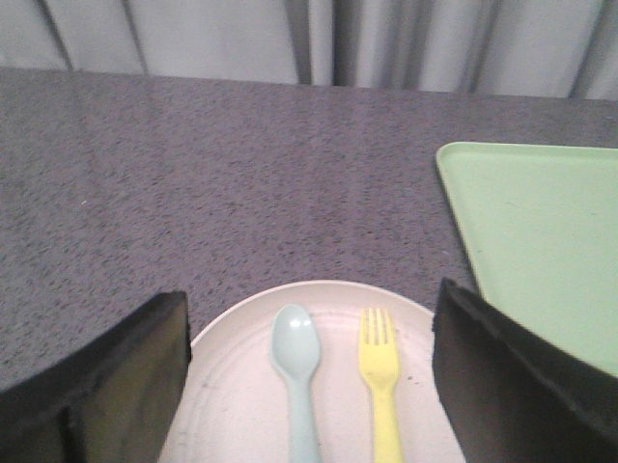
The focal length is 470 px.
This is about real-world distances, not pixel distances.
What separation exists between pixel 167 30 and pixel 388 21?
0.266 meters

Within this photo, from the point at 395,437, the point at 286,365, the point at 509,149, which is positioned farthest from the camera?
the point at 509,149

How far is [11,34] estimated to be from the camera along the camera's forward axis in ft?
1.907

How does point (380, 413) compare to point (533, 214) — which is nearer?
point (380, 413)

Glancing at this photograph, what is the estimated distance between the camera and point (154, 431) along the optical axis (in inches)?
3.61

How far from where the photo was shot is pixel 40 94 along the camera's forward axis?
1.845ft

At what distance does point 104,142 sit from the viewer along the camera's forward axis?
1.612ft

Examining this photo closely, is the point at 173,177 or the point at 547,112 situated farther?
the point at 547,112

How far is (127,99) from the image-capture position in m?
0.560

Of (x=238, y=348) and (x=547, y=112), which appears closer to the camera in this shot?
(x=238, y=348)

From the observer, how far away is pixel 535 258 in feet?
1.264

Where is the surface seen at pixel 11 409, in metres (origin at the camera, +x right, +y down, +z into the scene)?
(-0.040, 0.027, 0.063)

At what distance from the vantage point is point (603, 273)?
373 mm

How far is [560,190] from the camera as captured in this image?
452 mm

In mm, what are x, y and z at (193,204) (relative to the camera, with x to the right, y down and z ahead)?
(-104, -5, 424)

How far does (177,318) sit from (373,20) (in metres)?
0.531

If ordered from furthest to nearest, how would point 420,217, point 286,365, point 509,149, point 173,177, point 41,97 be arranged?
point 41,97 > point 509,149 > point 173,177 > point 420,217 > point 286,365

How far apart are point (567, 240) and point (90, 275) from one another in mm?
384

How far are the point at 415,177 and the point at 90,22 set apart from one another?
0.422 meters

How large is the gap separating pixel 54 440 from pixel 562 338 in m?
0.344

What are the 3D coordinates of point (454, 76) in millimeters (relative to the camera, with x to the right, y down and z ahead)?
(185, -171, 609)

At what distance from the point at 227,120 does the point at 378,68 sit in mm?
209

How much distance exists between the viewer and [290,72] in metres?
0.603
